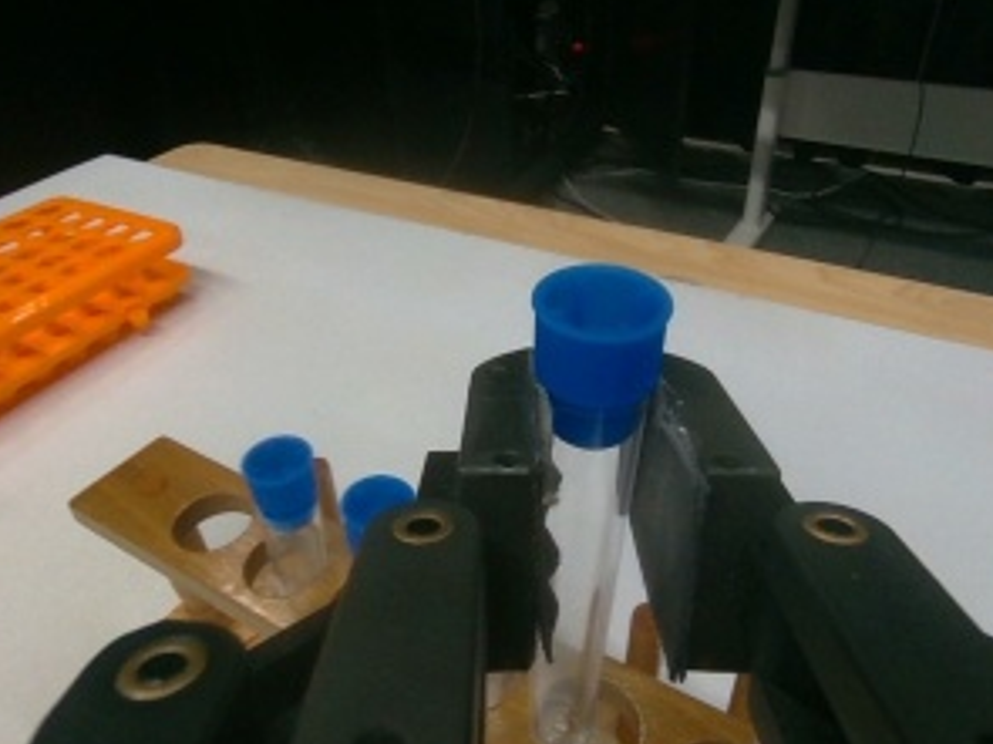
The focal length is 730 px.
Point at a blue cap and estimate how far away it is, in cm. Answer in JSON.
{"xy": [600, 304], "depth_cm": 7.4}
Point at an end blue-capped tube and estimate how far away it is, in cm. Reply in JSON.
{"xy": [375, 486], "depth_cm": 16.2}
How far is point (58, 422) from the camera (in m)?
0.38
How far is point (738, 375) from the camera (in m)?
0.39
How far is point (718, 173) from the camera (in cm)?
214.3
